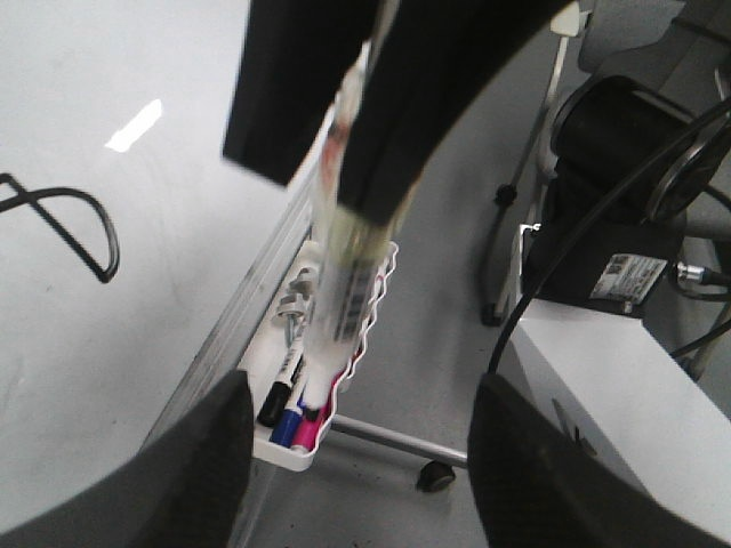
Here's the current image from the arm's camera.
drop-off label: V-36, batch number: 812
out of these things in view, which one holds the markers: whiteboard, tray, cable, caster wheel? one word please tray
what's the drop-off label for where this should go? the drop-off label is V-36.
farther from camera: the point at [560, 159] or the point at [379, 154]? The point at [560, 159], it's more distant.
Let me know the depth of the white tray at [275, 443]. Roughly 40 cm from the viewpoint.
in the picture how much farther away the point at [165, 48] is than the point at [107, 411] 7 cm behind.
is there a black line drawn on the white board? yes, on the left side
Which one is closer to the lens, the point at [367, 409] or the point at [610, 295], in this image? The point at [610, 295].
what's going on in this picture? a black gripper is holding a blurry white and reddish object near a whiteboard with a small white tray of markers on its edge, with a grey floor and some black equipment behind.
